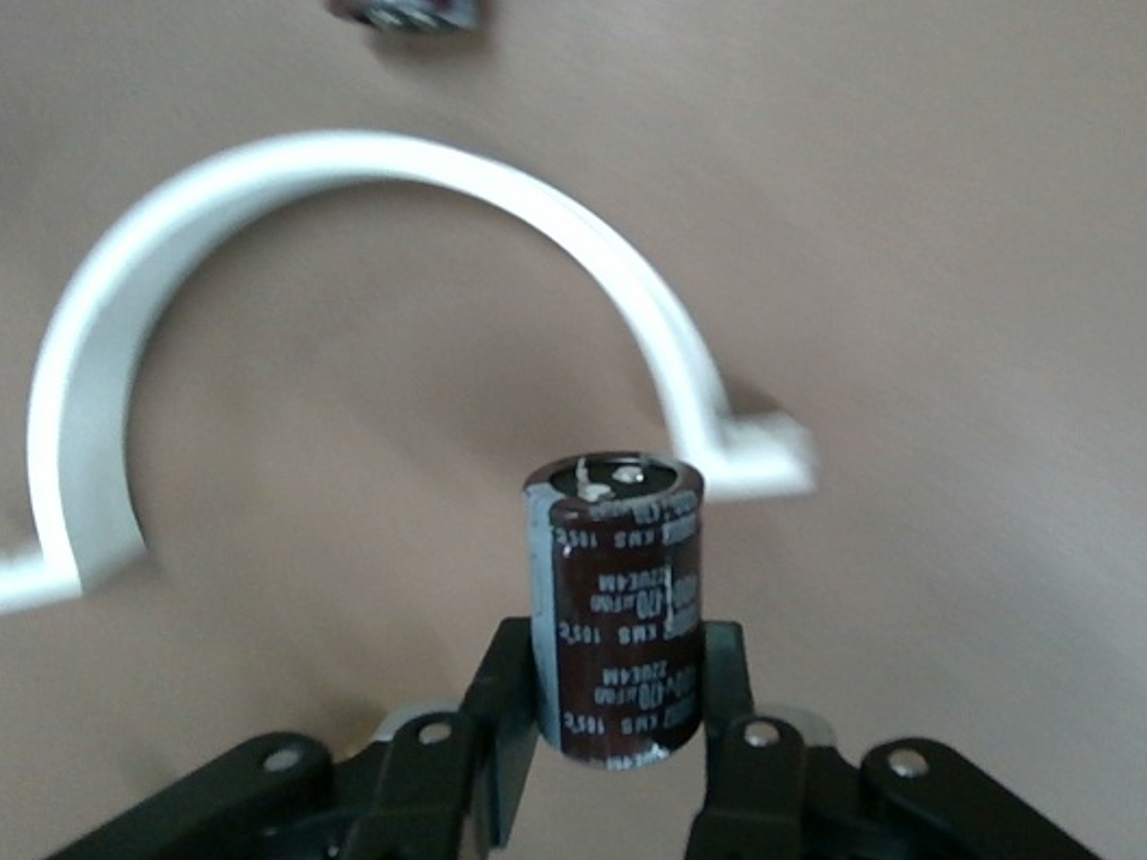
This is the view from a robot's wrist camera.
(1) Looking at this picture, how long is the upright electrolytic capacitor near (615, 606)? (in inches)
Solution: It comes to about 2.0 inches.
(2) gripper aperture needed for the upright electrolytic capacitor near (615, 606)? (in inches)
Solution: Around 1.1 inches, I'd say.
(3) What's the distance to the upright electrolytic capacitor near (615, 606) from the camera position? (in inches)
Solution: It's about 5.1 inches away.
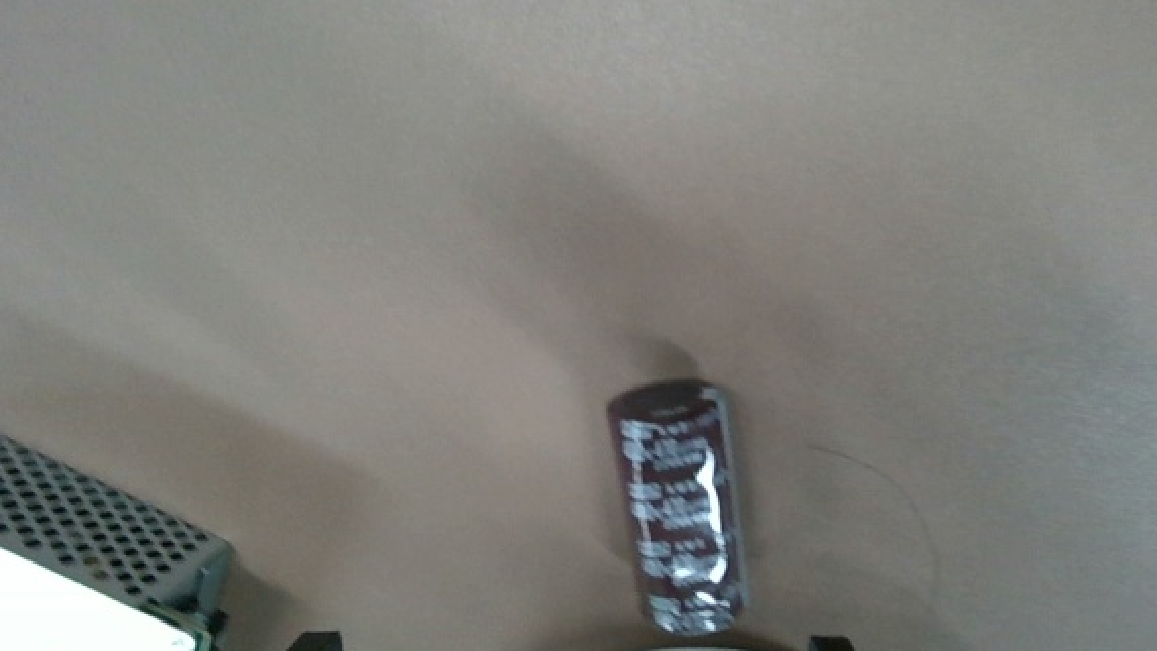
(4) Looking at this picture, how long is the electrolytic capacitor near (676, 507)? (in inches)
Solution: It comes to about 2.6 inches.
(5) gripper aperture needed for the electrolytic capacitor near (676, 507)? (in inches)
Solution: Around 1.1 inches, I'd say.
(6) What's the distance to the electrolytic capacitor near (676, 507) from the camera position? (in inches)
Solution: It's about 7.7 inches away.
